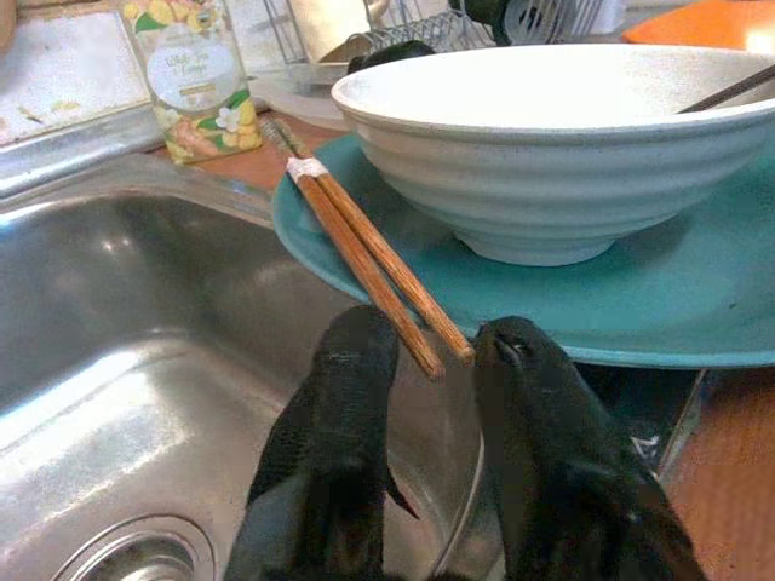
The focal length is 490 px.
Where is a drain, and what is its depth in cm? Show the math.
Position in the image: (165, 547)
Endpoints: (81, 548), (211, 548)
Apparent span = 211 - 81 = 130 px
Actual span ≈ 8.4 cm
Distance from the camera = focal length · actual span / apparent span = 490 · 8.4 / 130 = 31.7 cm
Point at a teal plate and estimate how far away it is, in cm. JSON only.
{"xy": [679, 295], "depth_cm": 16.6}
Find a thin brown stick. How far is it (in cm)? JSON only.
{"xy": [389, 259], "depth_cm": 13.7}
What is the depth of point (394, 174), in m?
0.165
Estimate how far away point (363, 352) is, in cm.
7.9
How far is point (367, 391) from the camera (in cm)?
7.2
